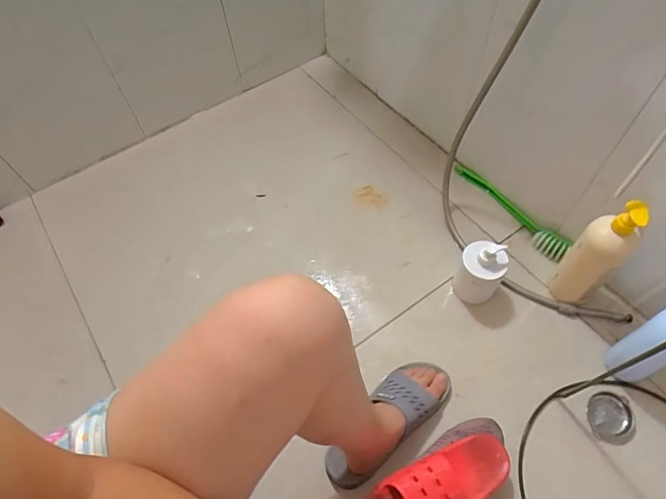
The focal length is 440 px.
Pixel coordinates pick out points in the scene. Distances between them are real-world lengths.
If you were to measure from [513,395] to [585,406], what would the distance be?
0.121m

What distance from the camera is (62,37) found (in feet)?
2.768

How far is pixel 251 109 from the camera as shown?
122.8 centimetres

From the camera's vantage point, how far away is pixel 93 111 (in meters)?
0.993

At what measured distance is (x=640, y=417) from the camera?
76.3 cm

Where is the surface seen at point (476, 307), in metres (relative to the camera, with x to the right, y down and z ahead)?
(0.288, 0.116, 0.889)

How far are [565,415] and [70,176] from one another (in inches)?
46.56

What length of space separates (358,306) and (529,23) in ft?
1.907

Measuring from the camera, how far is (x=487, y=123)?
947mm

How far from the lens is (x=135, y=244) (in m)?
1.004

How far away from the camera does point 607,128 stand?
0.758 m

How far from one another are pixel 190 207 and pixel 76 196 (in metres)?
0.277

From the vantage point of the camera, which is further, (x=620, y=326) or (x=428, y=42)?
(x=428, y=42)

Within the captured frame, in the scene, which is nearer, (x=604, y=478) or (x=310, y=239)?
(x=604, y=478)

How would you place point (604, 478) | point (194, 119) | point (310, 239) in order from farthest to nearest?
point (194, 119) → point (310, 239) → point (604, 478)

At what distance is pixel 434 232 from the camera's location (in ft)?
3.301

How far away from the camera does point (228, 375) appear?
1.196 ft

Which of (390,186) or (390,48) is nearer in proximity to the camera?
(390,186)

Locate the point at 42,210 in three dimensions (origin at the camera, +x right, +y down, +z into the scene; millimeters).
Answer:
(-685, -91, 1045)

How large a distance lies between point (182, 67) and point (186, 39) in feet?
0.374

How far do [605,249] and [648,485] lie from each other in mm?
385

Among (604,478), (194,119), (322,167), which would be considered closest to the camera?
(604,478)

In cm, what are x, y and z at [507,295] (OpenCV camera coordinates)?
(35.9, 9.5, 91.0)
